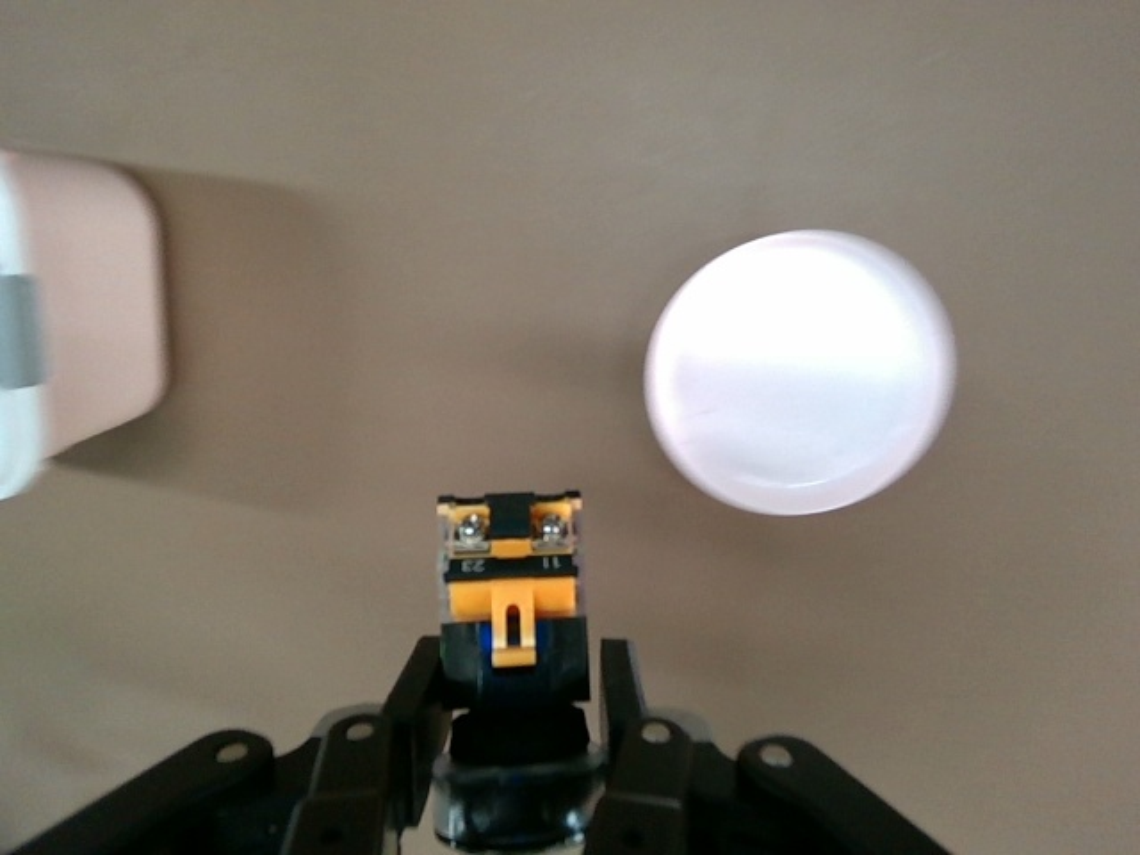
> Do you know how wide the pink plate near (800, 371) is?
19.9 cm
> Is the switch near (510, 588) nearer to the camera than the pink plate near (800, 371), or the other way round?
The switch
